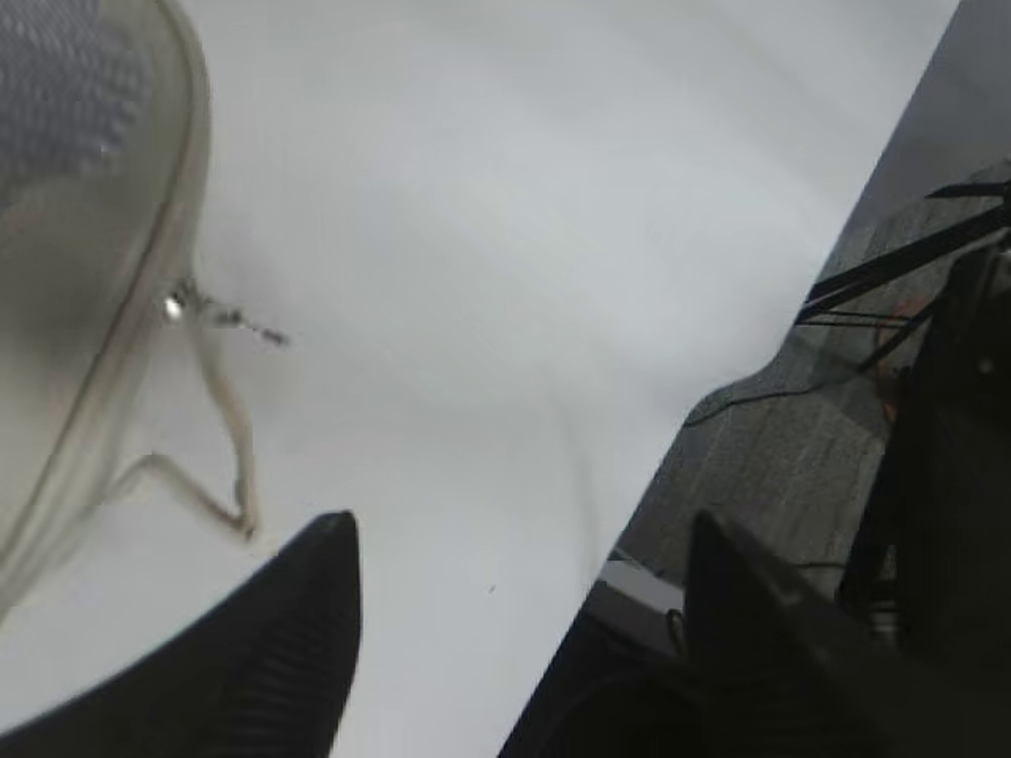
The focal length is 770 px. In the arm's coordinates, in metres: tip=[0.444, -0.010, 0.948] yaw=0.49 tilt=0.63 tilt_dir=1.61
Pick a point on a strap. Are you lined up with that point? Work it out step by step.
Strap: at (244, 454)
Spot straight below the gripper: (366, 532)
Error right in the picture ≈ -0.046 m
Error up in the picture ≈ 0.028 m
Picture right, in the arm's axes = (cos(yaw), sin(yaw)) = (cos(0.49), sin(0.49)) = (0.882, 0.471)
Picture up, in the arm's axes = (-sin(yaw), cos(yaw)) = (-0.471, 0.882)
Move = error right × picture right + error up × picture up = -0.046 × (0.882, 0.471) + 0.028 × (-0.471, 0.882) = (-0.054, 0.003) m
Goal = tip + move = (0.444, -0.010) + (-0.054, 0.003) = (0.390, -0.007) m
Length of the move = √((-0.054)² + 0.003²) = 0.054 m
Lined up (within 0.02 m)? 0.054 ≥ 0.02, so no
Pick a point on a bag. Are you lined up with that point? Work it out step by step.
Bag: at (63, 270)
Spot straight below the gripper: (366, 532)
Error right in the picture ≈ -0.078 m
Error up in the picture ≈ 0.055 m
Picture right, in the arm's axes = (cos(yaw), sin(yaw)) = (cos(0.49), sin(0.49)) = (0.882, 0.471)
Picture up, in the arm's axes = (-sin(yaw), cos(yaw)) = (-0.471, 0.882)
Move = error right × picture right + error up × picture up = -0.078 × (0.882, 0.471) + 0.055 × (-0.471, 0.882) = (-0.095, 0.012) m
Goal = tip + move = (0.444, -0.010) + (-0.095, 0.012) = (0.349, 0.002) m
Length of the move = √((-0.095)² + 0.012²) = 0.096 m
Lined up (within 0.02 m)? 0.096 ≥ 0.02, so no
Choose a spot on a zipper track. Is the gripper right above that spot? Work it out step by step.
Zipper track: at (139, 307)
Spot straight below the gripper: (366, 532)
Error right in the picture ≈ -0.064 m
Error up in the picture ≈ 0.049 m
Picture right, in the arm's axes = (cos(yaw), sin(yaw)) = (cos(0.49), sin(0.49)) = (0.882, 0.471)
Picture up, in the arm's axes = (-sin(yaw), cos(yaw)) = (-0.471, 0.882)
Move = error right × picture right + error up × picture up = -0.064 × (0.882, 0.471) + 0.049 × (-0.471, 0.882) = (-0.080, 0.013) m
Goal = tip + move = (0.444, -0.010) + (-0.080, 0.013) = (0.364, 0.003) m
Length of the move = √((-0.080)² + 0.013²) = 0.081 m
Lined up (within 0.02 m)? 0.081 ≥ 0.02, so no
